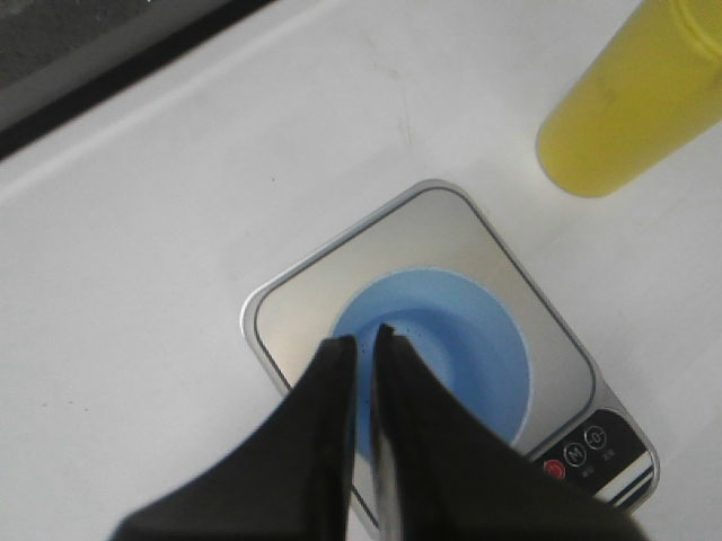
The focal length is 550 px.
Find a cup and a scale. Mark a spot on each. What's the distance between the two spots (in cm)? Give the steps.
Cup: pixel (648, 96), depth ≈ 24.1 cm
Scale: pixel (578, 431), depth ≈ 28.9 cm
Gap in the image plane ≈ 16.1 cm
Depth gap = 28.9 - 24.1 = 4.8 cm
Distance = √(gap in the image plane² + depth gap²) = √(16.1² + 4.8²) = 16.8 cm
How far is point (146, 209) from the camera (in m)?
0.33
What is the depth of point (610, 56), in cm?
25.8
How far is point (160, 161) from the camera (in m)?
0.33
